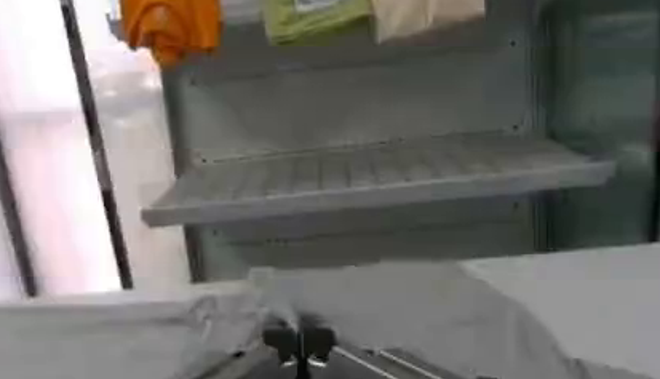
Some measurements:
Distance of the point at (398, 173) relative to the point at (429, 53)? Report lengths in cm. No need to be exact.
39

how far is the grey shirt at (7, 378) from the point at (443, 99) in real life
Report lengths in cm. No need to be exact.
118

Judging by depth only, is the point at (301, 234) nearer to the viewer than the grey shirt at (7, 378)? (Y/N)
N.

